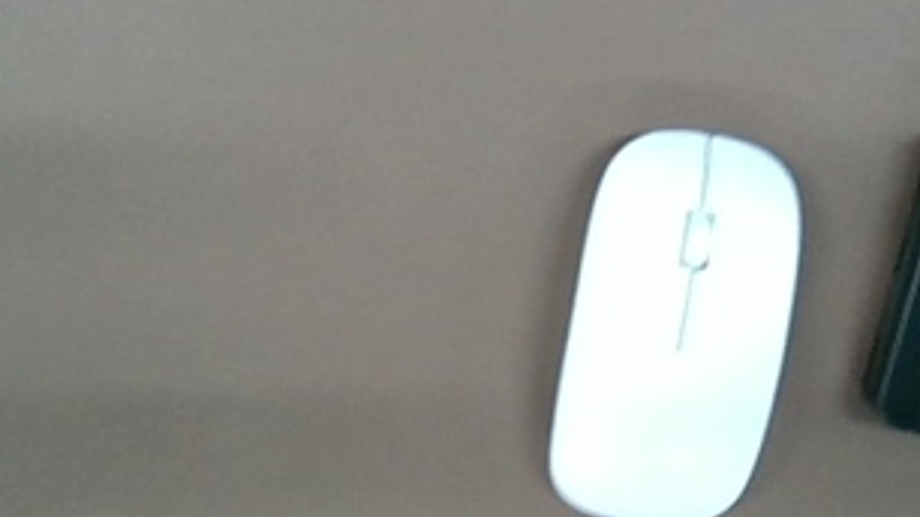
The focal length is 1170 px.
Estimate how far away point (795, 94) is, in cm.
31.7
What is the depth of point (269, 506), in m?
0.339
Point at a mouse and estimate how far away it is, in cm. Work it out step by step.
Position in the image: (690, 263)
Opposite edges: (571, 310), (784, 349)
Apparent size = sqrt((784 - 571)^2 + (349 - 310)^2) = 217 px
Real size ≈ 5.7 cm
Distance = focal length * real size / apparent size = 1170 * 5.7 / 217 = 30.7 cm
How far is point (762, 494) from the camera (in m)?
0.340
